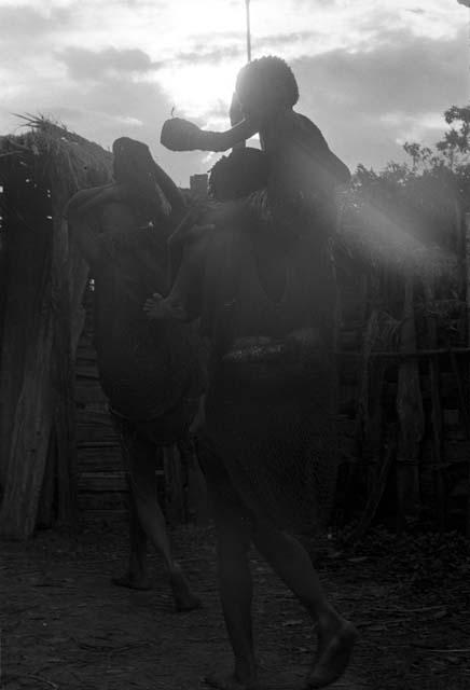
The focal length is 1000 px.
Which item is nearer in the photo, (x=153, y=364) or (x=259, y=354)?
(x=259, y=354)

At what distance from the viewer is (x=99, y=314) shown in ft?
17.0

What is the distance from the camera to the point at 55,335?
7598 millimetres

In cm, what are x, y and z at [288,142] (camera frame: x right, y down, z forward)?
(17, -65, 323)

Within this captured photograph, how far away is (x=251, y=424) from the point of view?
10.7 feet

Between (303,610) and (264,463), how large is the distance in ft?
6.78

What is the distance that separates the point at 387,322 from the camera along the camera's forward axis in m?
7.42

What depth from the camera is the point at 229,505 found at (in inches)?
136

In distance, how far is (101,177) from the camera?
295 inches

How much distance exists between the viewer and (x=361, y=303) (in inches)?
312

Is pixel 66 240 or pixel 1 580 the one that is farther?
pixel 66 240

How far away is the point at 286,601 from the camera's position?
5.38 m

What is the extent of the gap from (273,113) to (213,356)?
0.82 metres

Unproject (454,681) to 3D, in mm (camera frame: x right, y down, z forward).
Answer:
(822, 1263, 3752)

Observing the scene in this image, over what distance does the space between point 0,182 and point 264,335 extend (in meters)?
4.91

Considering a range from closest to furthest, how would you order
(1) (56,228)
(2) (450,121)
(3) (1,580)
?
(3) (1,580), (1) (56,228), (2) (450,121)

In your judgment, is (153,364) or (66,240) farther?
(66,240)

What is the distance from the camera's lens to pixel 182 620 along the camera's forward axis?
477cm

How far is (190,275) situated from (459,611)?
257 cm

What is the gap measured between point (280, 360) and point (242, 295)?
0.84ft

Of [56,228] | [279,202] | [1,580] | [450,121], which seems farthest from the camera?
[450,121]

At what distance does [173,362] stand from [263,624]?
1389 mm

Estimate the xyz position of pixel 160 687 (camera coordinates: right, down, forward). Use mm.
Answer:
(-272, 1240, 3627)
